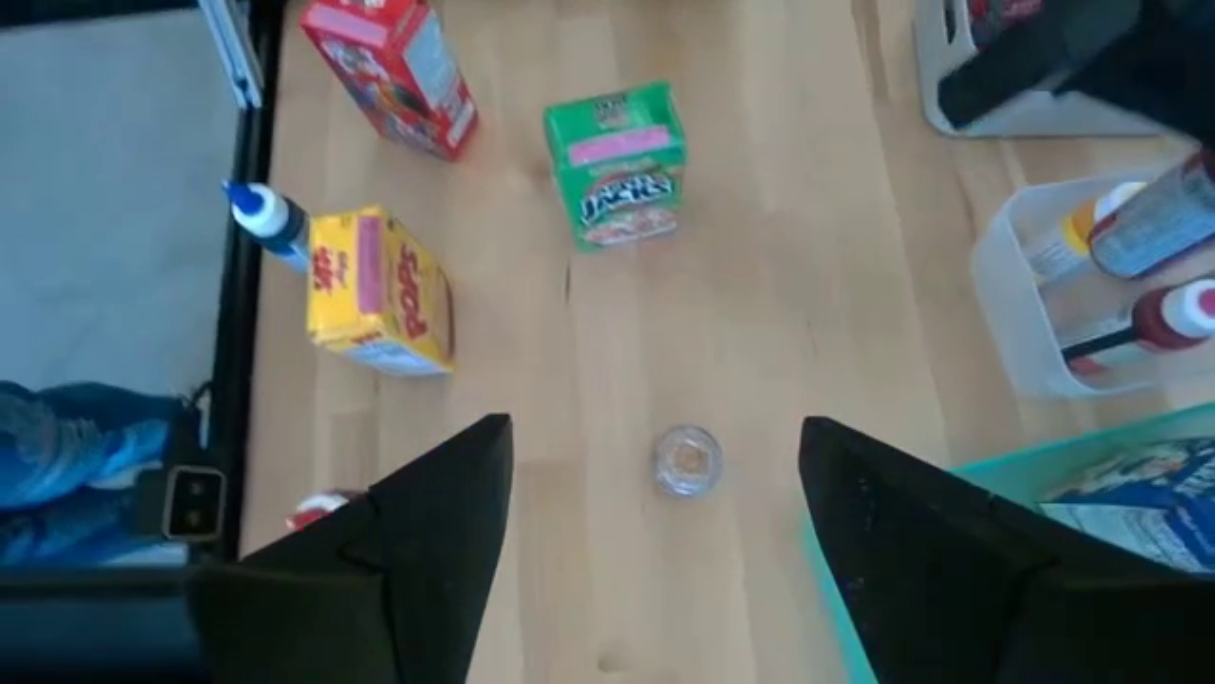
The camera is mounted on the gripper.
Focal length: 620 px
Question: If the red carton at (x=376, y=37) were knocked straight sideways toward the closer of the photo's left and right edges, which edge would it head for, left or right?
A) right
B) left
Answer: B

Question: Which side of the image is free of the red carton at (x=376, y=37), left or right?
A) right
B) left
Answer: A

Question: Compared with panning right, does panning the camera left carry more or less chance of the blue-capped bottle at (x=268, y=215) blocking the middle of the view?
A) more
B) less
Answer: A

